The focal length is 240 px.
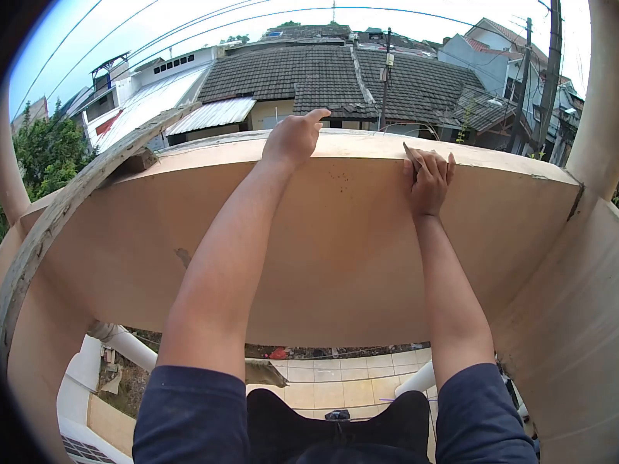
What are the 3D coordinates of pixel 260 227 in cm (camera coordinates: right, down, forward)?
(-5.7, -0.6, 26.9)

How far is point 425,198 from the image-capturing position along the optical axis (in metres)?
0.396

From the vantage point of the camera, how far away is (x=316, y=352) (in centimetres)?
350.0

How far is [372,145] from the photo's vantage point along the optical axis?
44.9 centimetres

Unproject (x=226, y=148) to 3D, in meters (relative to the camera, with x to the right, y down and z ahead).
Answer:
(-0.190, -0.185, 0.487)

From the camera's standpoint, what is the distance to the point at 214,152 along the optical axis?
471 millimetres

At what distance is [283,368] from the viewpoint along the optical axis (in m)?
3.220

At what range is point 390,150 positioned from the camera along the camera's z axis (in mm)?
432

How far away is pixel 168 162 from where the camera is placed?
0.470m

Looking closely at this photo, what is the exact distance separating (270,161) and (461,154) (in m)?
0.420

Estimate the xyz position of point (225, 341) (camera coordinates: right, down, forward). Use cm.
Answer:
(-8.1, 10.0, 19.4)

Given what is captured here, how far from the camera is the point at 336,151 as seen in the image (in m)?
0.425

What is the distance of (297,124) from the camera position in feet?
1.161
